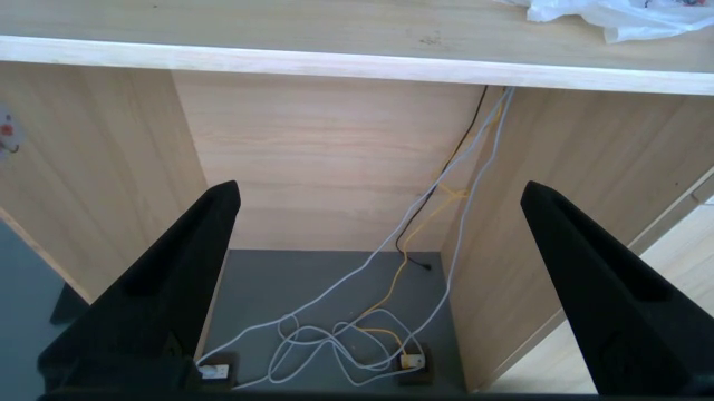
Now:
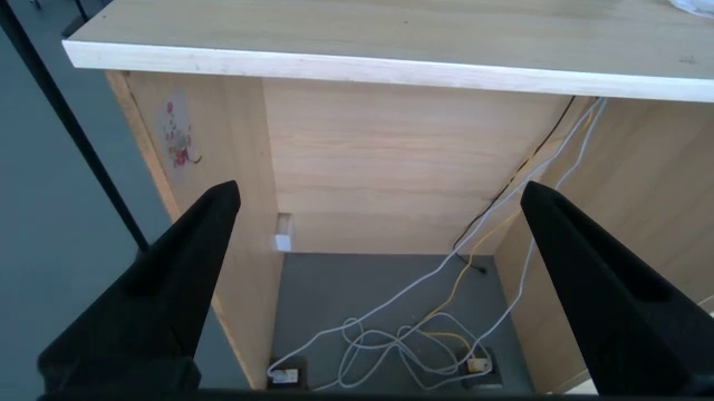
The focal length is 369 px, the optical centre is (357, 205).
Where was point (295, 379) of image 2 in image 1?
[224, 374]
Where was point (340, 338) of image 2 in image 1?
[275, 333]
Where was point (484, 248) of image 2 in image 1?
[426, 244]
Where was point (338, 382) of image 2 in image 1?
[267, 378]
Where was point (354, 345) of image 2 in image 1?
[287, 341]
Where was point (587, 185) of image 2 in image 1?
[502, 178]
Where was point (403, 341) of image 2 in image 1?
[337, 337]
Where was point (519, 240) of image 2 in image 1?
[455, 235]
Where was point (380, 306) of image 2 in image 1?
[319, 302]
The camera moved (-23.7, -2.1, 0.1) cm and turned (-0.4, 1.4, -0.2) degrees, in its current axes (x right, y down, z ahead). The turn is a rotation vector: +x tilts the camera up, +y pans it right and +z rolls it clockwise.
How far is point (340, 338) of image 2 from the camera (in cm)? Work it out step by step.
Same point in image 1: (275, 333)
Lens distortion: small
With the camera's turn undone = (275, 333) rotated by (0.4, -1.4, 0.2) degrees = (265, 331)
Parallax in x = 265 - 340 = -75 px
Pixels from centre = 265 - 357 = -92 px
Depth = (focal length * move right - pixels from centre * move ahead) / parallax = (369 * (-23.7) - (-92) * 0.1) / (-75) = (-8745.3 - (-9.2)) / (-75) = -8736.1 / (-75) = 116.5 cm
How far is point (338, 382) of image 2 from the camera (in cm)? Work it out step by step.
Same point in image 1: (267, 378)
Lens distortion: small
With the camera's turn undone = (267, 378) rotated by (0.4, -1.4, 0.2) degrees = (257, 376)
Parallax in x = 257 - 338 = -81 px
Pixels from centre = 257 - 357 = -100 px
Depth = (focal length * move right - pixels from centre * move ahead) / parallax = (369 * (-23.7) - (-100) * 0.1) / (-81) = (-8745.3 - (-10)) / (-81) = -8735.3 / (-81) = 107.8 cm
